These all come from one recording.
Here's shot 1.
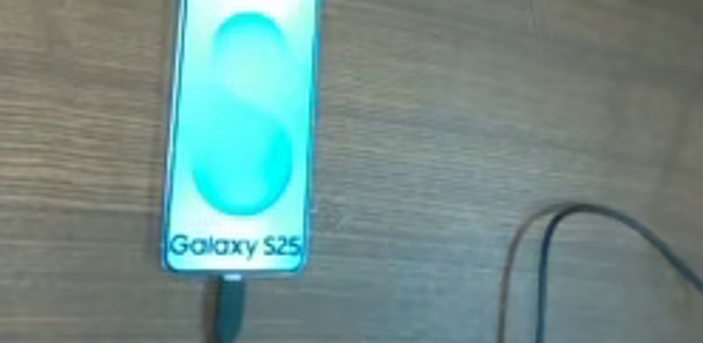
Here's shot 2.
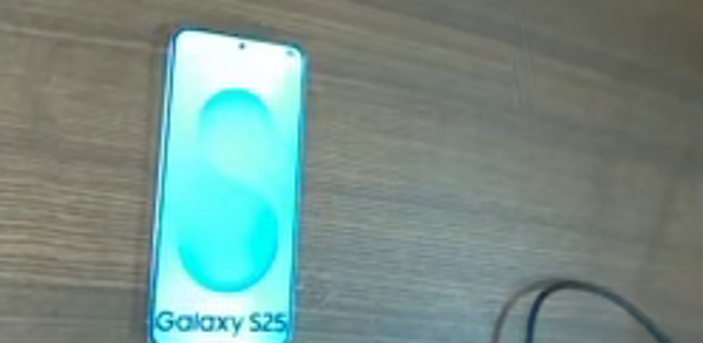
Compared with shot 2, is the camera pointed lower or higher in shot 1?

lower

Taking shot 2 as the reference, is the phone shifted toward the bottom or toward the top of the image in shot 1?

toward the top

